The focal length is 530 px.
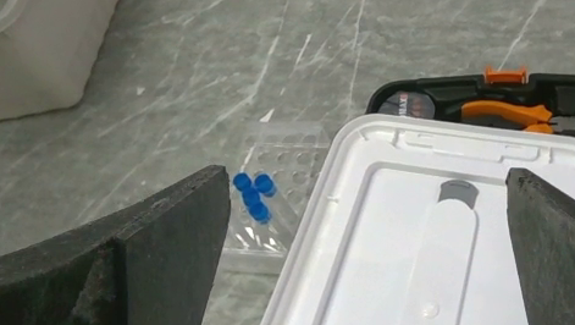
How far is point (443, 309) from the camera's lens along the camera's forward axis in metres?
0.359

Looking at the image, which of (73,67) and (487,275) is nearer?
(487,275)

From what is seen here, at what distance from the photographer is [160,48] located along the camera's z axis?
2.254 ft

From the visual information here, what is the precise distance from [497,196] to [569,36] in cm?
22.4

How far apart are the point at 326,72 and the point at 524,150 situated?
0.245 meters

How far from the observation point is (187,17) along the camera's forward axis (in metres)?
0.706

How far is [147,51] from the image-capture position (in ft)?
2.266

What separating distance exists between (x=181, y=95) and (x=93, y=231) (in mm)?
534

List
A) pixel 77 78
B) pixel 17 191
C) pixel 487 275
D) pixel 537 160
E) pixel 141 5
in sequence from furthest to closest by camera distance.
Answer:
pixel 141 5 → pixel 77 78 → pixel 17 191 → pixel 537 160 → pixel 487 275

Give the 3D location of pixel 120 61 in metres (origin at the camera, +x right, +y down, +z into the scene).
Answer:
(-0.204, -0.127, 0.697)

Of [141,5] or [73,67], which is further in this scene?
[141,5]

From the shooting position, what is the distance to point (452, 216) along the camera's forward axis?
1.278ft

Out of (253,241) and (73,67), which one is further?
(73,67)

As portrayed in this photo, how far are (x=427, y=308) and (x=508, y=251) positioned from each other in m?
0.070

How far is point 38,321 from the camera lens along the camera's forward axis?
0.078m

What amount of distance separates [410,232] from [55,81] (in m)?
0.443

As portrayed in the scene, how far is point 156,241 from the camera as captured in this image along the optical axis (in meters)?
0.111

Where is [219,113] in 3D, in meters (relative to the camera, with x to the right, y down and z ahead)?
(-0.070, -0.054, 0.590)

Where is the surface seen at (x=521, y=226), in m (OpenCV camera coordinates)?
(0.058, 0.016, 0.124)

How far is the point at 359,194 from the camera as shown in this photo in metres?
0.425

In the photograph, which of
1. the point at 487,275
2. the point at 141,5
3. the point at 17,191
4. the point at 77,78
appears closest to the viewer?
the point at 487,275

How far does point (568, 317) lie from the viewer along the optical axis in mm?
93

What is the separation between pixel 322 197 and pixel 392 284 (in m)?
0.091
